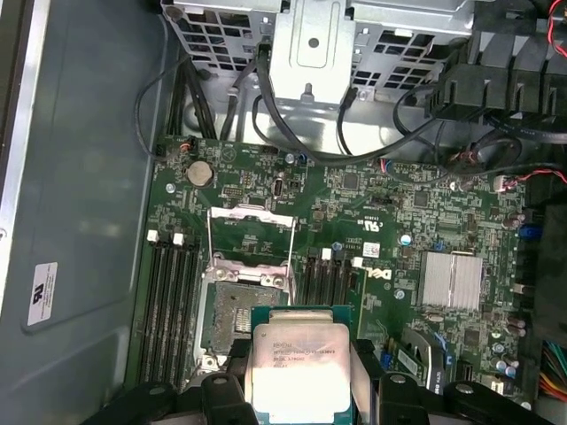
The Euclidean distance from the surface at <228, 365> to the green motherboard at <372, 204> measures twenty centimetres.
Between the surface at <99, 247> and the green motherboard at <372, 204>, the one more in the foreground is the surface at <99, 247>.
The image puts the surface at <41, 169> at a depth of sixteen centimetres.
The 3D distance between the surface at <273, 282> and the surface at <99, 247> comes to thirteen centimetres.
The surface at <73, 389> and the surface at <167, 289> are nine centimetres apart.
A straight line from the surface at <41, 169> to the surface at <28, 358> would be nine centimetres long.
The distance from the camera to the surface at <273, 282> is twenty-eight centimetres.
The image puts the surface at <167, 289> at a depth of twenty-eight centimetres.
